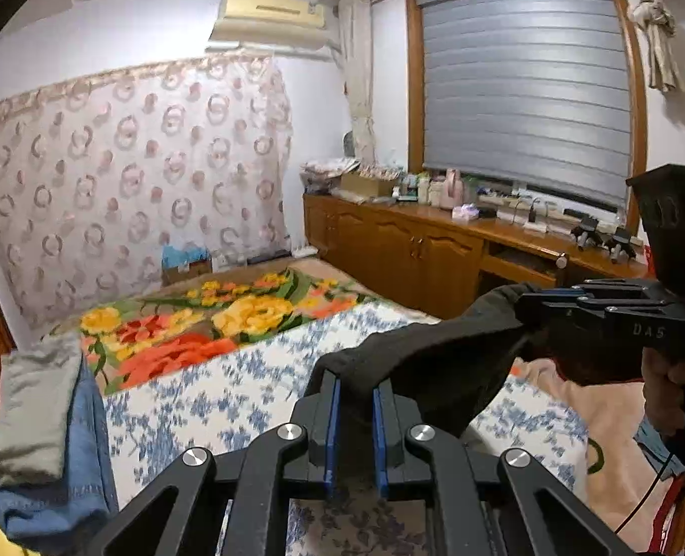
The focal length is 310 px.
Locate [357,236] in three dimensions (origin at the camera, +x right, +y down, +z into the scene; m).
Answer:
(0.091, -0.262, 1.970)

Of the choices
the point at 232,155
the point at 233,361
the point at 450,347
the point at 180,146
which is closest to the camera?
the point at 450,347

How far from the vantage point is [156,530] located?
0.139ft

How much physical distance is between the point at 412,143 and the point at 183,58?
164.1 cm

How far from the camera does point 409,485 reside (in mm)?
60

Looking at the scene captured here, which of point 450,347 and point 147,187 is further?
point 147,187

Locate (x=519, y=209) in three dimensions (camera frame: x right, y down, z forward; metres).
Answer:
(0.926, -0.376, 1.424)

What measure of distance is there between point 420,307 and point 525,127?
1.197 meters

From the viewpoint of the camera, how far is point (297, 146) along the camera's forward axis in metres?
2.156

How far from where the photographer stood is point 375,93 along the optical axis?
198.8 centimetres

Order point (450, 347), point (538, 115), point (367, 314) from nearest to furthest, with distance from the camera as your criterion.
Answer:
point (450, 347) < point (367, 314) < point (538, 115)

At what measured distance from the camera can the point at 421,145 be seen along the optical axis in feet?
6.265

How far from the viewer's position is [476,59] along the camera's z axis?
1389mm

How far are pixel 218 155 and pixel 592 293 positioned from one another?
2.103 metres

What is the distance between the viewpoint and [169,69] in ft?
4.626

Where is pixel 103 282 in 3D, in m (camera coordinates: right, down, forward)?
(-1.545, -0.006, 1.568)

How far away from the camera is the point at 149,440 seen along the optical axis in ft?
0.936

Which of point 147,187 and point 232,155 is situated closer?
point 147,187

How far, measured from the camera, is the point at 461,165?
1739 millimetres

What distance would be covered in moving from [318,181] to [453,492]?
89.28 inches

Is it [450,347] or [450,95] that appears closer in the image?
[450,347]

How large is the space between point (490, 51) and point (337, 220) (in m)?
1.514

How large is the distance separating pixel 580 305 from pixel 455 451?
148 millimetres
